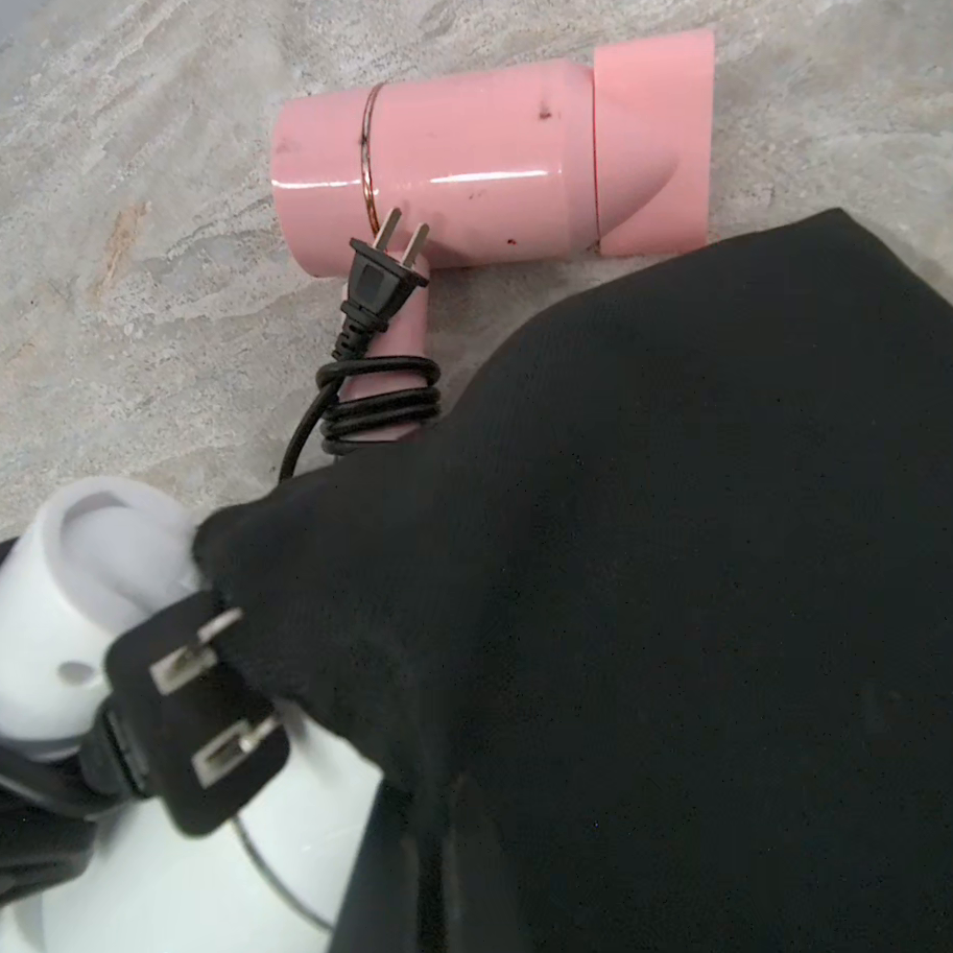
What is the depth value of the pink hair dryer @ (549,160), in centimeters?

Roughly 22.0 centimeters.

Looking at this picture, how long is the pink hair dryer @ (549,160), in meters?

Roughly 0.143 meters.

